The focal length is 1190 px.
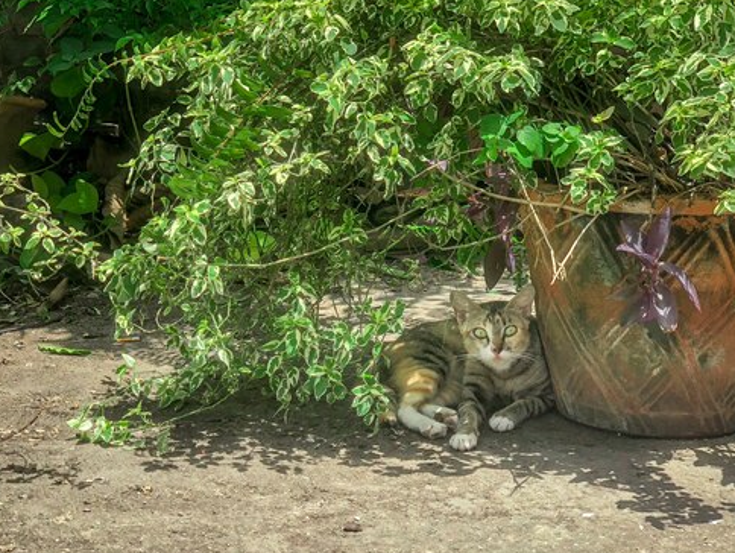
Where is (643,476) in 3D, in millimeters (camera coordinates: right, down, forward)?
(838, 608, 3643)

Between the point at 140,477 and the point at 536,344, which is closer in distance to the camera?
the point at 140,477

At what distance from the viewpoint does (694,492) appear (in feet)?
11.5

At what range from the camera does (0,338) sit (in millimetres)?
5342

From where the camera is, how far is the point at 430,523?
3290 millimetres

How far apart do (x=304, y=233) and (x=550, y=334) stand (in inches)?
36.7

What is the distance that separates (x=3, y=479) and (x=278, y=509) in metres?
0.88

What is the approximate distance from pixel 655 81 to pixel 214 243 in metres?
1.51

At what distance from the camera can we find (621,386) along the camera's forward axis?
3.95 m

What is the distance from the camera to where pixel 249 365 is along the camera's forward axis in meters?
4.22

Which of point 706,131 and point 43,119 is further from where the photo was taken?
point 43,119

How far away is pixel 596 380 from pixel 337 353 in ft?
2.90

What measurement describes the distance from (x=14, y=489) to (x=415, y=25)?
1907 millimetres

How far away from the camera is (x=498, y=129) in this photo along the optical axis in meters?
3.60

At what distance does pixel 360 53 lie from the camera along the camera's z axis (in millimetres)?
4043

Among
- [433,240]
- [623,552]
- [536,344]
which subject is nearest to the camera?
[623,552]

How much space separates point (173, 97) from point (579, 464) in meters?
3.95

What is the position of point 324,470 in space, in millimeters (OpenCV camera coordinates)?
(-136, 610, 3735)

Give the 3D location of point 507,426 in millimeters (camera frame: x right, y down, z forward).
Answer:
(483, 515, 4105)

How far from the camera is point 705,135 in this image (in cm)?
346

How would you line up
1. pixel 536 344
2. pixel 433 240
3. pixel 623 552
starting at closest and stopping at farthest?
pixel 623 552 < pixel 536 344 < pixel 433 240

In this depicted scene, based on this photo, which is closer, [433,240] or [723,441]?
[723,441]

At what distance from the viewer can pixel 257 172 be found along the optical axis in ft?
12.1
